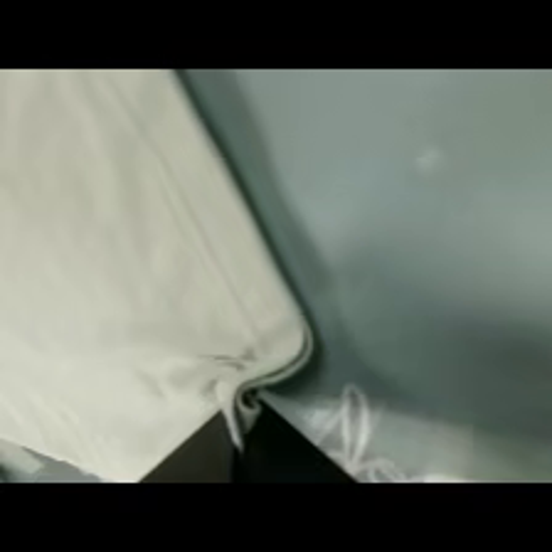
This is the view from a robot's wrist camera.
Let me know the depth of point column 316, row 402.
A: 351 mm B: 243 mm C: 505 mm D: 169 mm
D
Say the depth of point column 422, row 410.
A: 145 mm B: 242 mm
A
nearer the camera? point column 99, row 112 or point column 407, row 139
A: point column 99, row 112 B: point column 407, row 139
B
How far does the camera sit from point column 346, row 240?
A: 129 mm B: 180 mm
A
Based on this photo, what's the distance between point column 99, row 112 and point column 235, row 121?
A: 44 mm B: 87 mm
A
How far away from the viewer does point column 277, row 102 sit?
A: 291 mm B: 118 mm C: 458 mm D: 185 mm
B
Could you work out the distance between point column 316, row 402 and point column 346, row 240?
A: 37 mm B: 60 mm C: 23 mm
B
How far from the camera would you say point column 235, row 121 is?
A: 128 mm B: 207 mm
A
